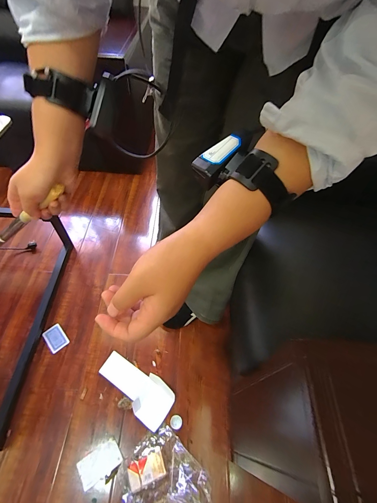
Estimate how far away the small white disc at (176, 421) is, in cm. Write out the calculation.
Edge pixels: (176, 414), (176, 431)
Physical size ≈ 4.6 cm
Apparent size = 431 - 414 = 17 px
Focal length ≈ 250 px
Depth = focal length * physical size / apparent size = 250 * 4.6 / 17 = 67.6 cm
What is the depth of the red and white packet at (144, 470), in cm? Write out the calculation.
Edge pixels: (128, 480), (163, 461)
Physical size ≈ 10.0 cm
Apparent size = sqrt((163 - 128)^2 + (480 - 461)^2) = 40 px
Depth = focal length * physical size / apparent size = 250 * 10.0 / 40 = 62.5 cm
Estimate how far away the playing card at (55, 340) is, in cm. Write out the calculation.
Edge pixels: (48, 328), (62, 349)
Physical size ≈ 8.0 cm
Apparent size = sqrt((62 - 48)^2 + (349 - 328)^2) = 25 px
Depth = focal length * physical size / apparent size = 250 * 8.0 / 25 = 80.0 cm
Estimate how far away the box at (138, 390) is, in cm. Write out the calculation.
Edge pixels: (108, 356), (167, 415)
Physical size ≈ 24.6 cm
Apparent size = sqrt((167 - 108)^2 + (415 - 356)^2) = 83 px
Depth = focal length * physical size / apparent size = 250 * 24.6 / 83 = 74.1 cm
